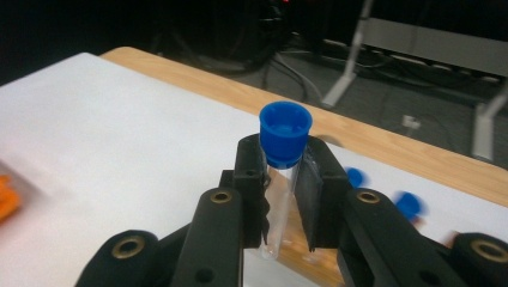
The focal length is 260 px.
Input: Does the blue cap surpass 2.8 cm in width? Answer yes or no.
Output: no
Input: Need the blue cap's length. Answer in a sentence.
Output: Measured along its longest side, the blue cap is about 2.0 cm.
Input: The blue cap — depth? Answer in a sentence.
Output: The blue cap sits 7.5 cm from the camera.
